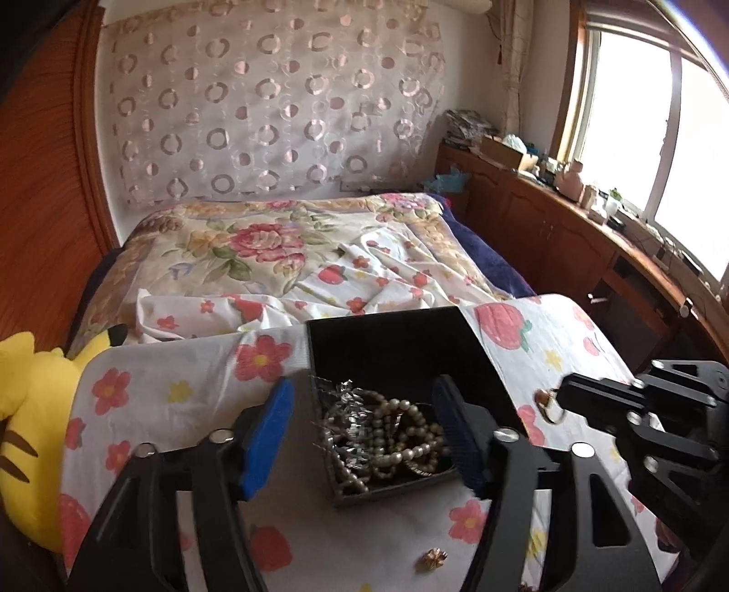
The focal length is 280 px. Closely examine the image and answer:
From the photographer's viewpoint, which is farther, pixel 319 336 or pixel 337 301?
pixel 337 301

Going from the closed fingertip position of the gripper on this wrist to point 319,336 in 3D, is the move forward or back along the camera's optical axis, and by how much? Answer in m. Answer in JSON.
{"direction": "forward", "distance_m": 0.077}

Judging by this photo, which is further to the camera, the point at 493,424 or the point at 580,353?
the point at 580,353

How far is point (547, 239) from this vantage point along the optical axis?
3.948ft

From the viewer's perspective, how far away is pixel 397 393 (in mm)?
229

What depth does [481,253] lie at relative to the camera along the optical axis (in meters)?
1.004

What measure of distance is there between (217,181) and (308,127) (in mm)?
702

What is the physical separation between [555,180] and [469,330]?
1732 millimetres

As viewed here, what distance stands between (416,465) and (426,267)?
2.374 feet

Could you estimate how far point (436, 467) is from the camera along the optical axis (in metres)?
0.169

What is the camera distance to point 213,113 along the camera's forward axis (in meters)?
1.227

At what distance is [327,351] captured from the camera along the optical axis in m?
0.215

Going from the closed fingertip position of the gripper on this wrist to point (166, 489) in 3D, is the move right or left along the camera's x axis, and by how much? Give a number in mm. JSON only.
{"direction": "left", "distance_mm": 56}

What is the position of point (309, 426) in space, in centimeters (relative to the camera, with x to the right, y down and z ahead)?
(-4.2, 8.9, 20.1)

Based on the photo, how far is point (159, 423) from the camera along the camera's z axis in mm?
175

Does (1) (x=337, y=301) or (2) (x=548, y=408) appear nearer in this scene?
(2) (x=548, y=408)

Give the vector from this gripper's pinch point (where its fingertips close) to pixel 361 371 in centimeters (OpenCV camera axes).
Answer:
(-0.2, 1.7, 10.2)

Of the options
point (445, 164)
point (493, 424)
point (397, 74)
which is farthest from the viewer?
point (445, 164)

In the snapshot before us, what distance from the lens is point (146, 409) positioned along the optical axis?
0.180m

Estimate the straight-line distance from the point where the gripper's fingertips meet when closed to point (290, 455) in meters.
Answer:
0.102

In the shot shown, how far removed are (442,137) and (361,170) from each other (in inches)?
28.15

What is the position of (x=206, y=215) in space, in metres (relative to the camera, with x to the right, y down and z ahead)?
(-0.646, -0.389, 0.974)

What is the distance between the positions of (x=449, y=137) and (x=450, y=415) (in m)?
2.279

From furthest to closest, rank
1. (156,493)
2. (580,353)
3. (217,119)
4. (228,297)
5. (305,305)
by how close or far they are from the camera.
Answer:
(217,119)
(305,305)
(228,297)
(580,353)
(156,493)

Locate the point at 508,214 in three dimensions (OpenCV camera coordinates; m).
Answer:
(0.852, -0.563, 1.434)

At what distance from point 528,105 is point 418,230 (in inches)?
60.44

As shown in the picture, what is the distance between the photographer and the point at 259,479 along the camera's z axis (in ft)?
0.232
